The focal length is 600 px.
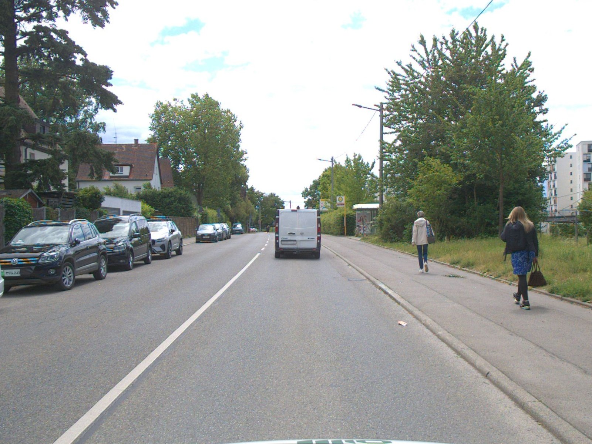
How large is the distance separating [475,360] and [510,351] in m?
0.60

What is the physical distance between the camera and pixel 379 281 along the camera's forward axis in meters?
14.6

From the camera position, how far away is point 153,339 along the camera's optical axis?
774 centimetres

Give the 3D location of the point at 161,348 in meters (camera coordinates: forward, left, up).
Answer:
(7.09, 1.59, -1.42)

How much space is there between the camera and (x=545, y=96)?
3710cm

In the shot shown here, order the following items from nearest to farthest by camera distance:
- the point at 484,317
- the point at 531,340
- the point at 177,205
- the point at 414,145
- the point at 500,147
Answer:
1. the point at 531,340
2. the point at 484,317
3. the point at 500,147
4. the point at 414,145
5. the point at 177,205

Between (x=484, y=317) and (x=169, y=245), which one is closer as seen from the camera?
(x=484, y=317)

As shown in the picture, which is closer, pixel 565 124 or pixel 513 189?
pixel 565 124

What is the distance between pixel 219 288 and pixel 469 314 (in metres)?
6.00

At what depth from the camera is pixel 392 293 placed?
40.2 ft

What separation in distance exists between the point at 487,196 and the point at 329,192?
43.1m

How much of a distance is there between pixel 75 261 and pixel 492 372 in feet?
39.0

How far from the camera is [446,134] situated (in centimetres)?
3145

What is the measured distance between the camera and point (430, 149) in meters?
34.4

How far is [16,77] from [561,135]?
2644 cm

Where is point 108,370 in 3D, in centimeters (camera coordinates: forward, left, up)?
(613, 190, -144)

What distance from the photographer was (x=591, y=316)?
897 cm

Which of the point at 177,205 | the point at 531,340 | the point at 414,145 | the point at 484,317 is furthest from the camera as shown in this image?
the point at 177,205

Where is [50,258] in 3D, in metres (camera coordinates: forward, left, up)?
(14.27, 5.78, -0.83)

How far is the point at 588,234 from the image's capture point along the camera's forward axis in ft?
73.7

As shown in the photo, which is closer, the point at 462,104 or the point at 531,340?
the point at 531,340

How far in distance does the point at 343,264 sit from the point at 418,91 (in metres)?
20.7

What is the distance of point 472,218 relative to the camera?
107 feet
